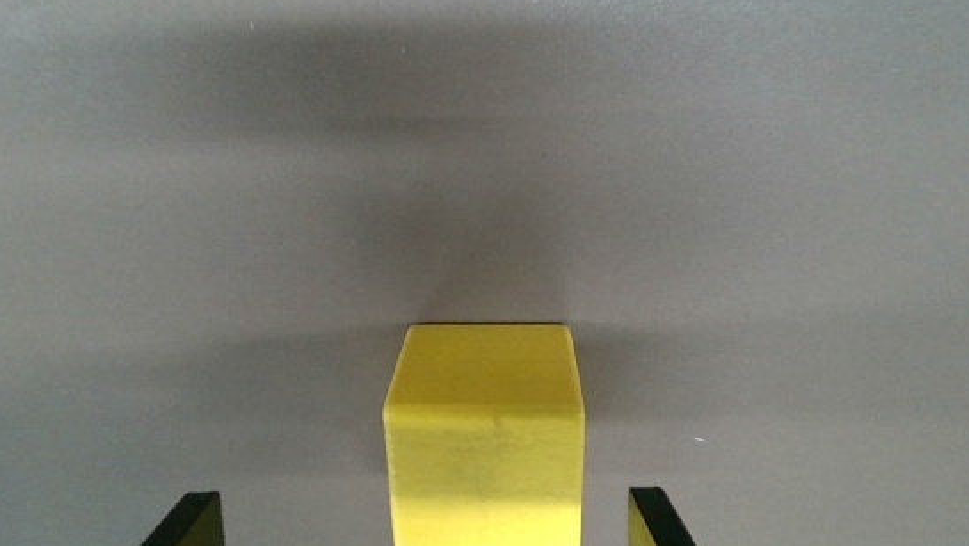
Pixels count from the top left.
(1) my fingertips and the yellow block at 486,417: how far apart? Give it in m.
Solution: ~0.025 meters
